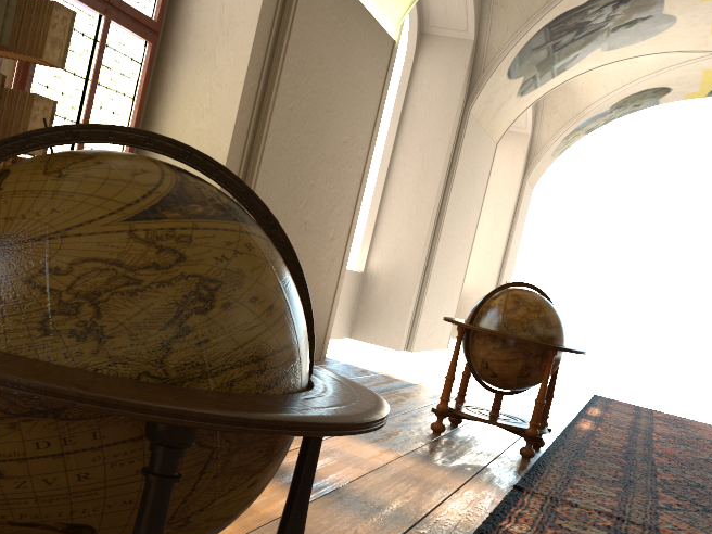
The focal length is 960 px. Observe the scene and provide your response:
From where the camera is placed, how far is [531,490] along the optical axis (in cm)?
650

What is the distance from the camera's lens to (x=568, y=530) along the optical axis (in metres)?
5.60

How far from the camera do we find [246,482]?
1893 millimetres

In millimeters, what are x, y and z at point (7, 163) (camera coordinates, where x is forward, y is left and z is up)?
(6107, 2209, 654)

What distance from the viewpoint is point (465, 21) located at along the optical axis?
621 inches

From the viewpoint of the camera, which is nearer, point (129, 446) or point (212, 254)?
point (129, 446)

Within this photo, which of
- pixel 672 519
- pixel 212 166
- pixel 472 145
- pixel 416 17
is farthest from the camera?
pixel 472 145

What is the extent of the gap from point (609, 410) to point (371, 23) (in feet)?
21.8

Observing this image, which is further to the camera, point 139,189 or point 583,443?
point 583,443

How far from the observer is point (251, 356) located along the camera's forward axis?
1819 mm

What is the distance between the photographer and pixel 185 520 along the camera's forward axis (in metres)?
1.82

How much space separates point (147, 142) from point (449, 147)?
1422cm

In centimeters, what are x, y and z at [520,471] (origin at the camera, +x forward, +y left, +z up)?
(733, -126, -157)

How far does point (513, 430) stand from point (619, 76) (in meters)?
15.7

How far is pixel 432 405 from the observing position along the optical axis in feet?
33.0

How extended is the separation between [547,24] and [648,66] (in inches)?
250

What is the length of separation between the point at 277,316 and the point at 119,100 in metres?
6.82

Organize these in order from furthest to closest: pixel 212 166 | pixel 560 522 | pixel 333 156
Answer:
pixel 333 156, pixel 560 522, pixel 212 166

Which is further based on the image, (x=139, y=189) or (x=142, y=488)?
(x=139, y=189)

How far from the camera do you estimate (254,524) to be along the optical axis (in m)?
4.33

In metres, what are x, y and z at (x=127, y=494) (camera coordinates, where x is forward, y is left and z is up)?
(1.72, 0.41, -0.41)

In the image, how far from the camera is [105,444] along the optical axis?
167cm

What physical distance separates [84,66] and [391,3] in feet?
15.2
